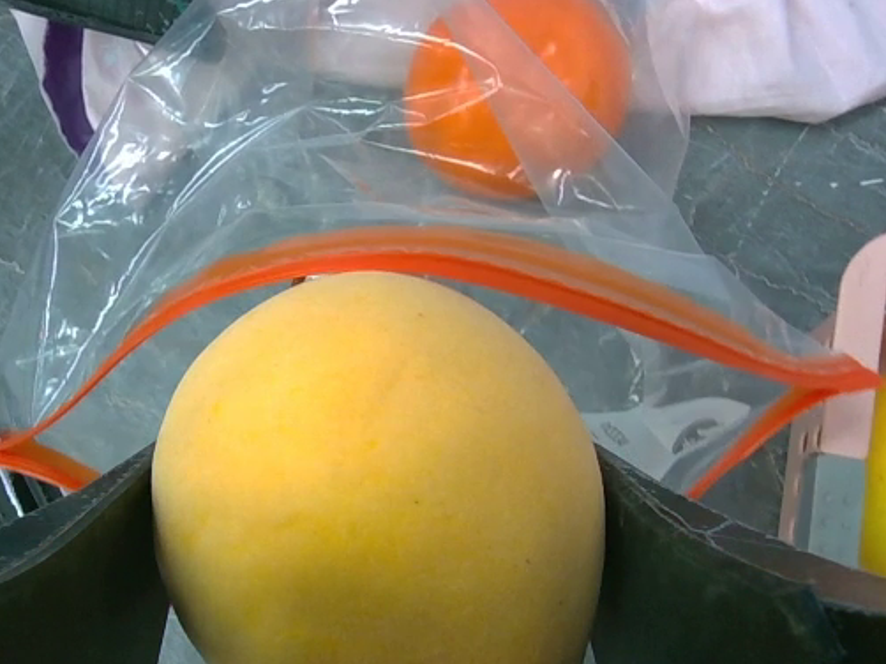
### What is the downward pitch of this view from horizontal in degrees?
72 degrees.

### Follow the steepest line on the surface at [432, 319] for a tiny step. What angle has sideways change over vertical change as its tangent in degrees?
48 degrees.

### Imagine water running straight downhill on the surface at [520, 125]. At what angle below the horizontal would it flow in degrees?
11 degrees.

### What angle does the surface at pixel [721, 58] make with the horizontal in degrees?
34 degrees.

